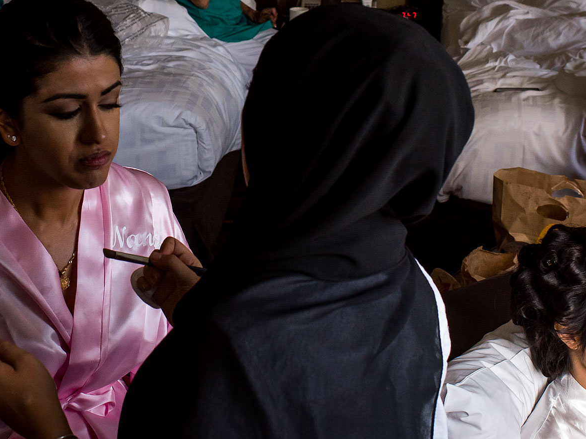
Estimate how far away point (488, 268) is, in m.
2.479
